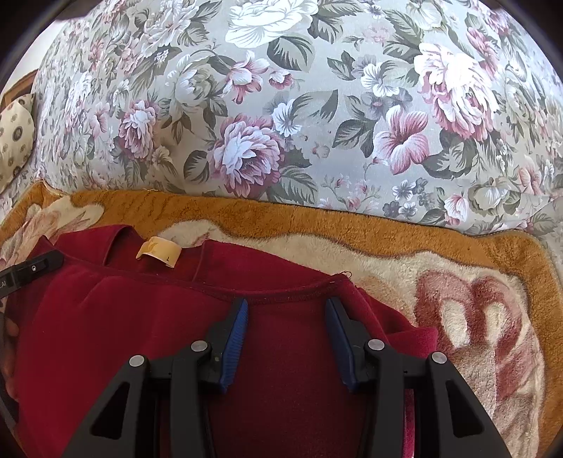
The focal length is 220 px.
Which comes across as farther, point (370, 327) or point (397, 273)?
point (397, 273)

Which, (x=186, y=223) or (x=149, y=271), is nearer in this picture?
(x=149, y=271)

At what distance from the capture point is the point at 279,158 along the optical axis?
19.2 cm

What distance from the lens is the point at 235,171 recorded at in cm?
20.8

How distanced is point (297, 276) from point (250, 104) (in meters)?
0.16

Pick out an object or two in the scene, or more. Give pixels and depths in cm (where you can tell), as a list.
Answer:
- patterned cushion [14,141]
- label [160,252]: 14.7 cm

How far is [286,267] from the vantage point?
0.470ft

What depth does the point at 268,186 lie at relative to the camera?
21.4cm

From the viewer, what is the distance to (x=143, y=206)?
21.5 centimetres

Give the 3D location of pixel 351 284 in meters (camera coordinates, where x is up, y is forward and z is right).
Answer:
(-0.020, 0.118, 0.039)

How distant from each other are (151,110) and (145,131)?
2.6cm

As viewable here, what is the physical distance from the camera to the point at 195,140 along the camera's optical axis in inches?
7.62

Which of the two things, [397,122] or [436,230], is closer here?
[397,122]

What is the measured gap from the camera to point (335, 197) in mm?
206

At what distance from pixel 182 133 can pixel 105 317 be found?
19.2cm

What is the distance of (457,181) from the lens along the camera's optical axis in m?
0.16

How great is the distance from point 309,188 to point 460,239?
0.17 m

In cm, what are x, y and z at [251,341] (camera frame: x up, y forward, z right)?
(-4.8, 10.7, -1.7)
